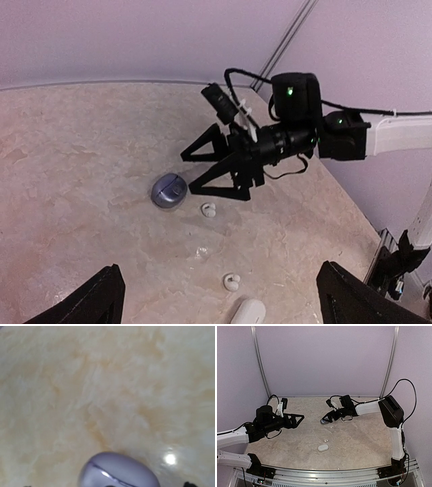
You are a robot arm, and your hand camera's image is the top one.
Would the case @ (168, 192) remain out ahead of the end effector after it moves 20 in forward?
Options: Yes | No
No
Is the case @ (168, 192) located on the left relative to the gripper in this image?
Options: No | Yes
Yes
